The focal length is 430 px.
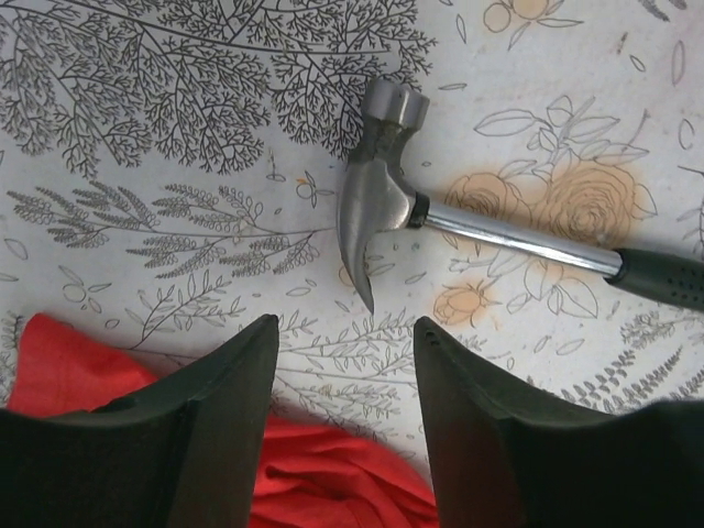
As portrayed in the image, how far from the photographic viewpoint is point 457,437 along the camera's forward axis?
89 millimetres

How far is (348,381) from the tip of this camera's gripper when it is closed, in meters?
0.045

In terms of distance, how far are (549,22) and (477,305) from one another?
0.329 ft

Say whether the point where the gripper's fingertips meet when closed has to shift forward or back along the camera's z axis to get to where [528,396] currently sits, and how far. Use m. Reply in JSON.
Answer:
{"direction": "back", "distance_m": 0.069}

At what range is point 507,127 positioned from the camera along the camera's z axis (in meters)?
0.144

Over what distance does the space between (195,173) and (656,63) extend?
157 millimetres

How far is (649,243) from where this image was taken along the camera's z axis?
0.164 metres

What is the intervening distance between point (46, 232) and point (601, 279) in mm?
210

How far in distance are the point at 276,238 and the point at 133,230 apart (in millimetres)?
51

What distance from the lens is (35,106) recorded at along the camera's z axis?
13.5cm

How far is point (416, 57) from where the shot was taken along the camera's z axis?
0.134 meters

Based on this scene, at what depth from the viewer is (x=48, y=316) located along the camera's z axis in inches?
6.45

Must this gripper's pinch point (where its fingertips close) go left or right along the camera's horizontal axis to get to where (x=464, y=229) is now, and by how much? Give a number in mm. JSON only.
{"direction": "right", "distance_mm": 41}

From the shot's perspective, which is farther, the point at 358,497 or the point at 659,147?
the point at 358,497

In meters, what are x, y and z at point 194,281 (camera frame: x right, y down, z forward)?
(-0.061, 0.004, 0.161)

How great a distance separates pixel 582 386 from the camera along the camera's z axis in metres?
0.190

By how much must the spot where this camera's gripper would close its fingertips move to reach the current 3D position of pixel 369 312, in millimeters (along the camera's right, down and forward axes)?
(10, -2, 21)

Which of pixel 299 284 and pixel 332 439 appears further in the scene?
pixel 332 439

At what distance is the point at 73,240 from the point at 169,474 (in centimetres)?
12.4

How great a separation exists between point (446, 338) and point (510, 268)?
0.198 ft

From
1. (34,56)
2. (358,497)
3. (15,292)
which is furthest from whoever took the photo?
(358,497)

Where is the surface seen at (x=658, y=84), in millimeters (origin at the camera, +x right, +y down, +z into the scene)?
(101, -62, 140)

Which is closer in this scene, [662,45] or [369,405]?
[662,45]

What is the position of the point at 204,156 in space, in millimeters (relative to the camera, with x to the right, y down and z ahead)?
(-51, -38, 143)

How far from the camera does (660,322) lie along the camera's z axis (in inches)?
7.03

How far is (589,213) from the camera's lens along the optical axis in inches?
6.21

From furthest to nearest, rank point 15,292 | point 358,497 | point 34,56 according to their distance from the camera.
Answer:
point 358,497 > point 15,292 > point 34,56
